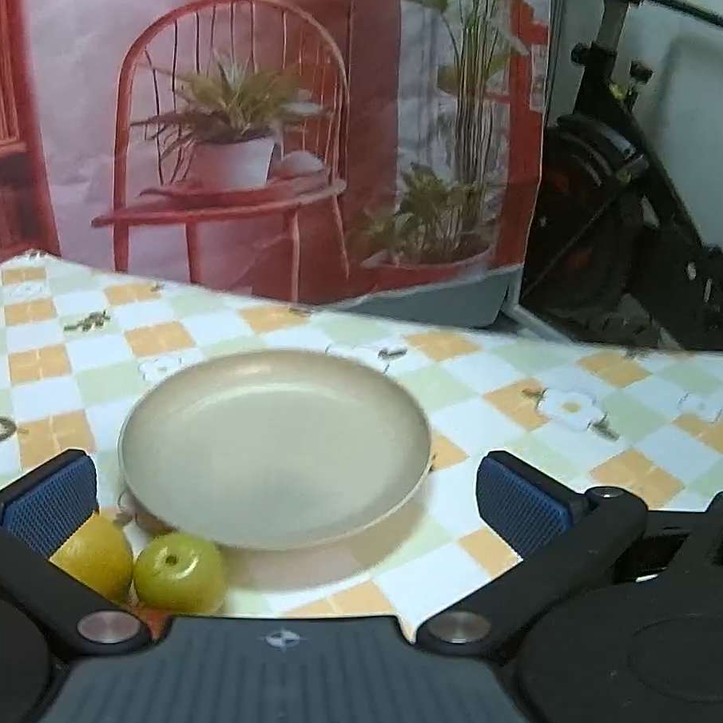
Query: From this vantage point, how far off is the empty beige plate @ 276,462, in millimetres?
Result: That's 377 millimetres.
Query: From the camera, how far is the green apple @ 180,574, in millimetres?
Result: I'd estimate 256 millimetres.
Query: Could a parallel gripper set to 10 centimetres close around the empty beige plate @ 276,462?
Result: No.
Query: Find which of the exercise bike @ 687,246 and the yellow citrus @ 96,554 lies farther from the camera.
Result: The exercise bike is deeper.
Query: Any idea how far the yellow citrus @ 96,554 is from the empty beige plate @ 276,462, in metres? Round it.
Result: About 0.15 metres.
